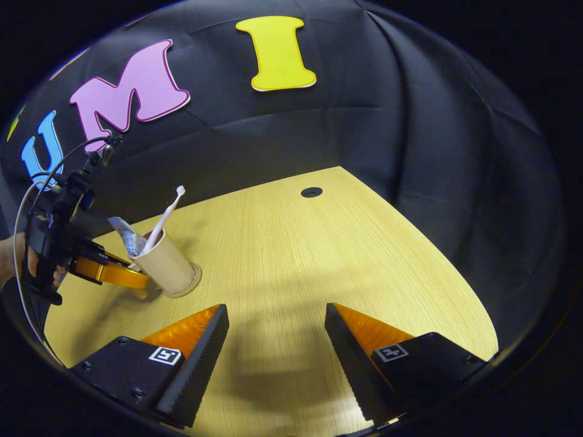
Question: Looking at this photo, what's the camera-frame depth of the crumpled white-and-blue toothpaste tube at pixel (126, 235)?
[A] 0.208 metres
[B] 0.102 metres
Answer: [A] 0.208 metres

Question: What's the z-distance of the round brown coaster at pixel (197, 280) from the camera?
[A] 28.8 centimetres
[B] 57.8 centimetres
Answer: [A] 28.8 centimetres

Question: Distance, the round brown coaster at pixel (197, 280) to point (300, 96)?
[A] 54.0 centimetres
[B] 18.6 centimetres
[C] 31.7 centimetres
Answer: [A] 54.0 centimetres

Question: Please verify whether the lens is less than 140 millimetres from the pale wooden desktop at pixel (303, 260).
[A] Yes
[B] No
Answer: [B] No

